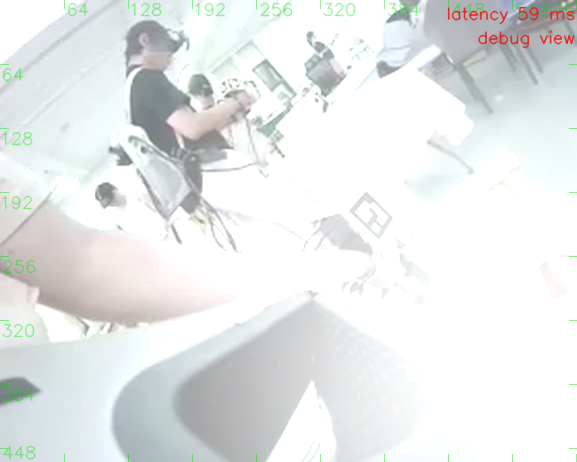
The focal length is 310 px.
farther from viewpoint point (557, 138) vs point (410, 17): Point (410, 17)
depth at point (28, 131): 288 cm
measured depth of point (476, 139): 152 cm
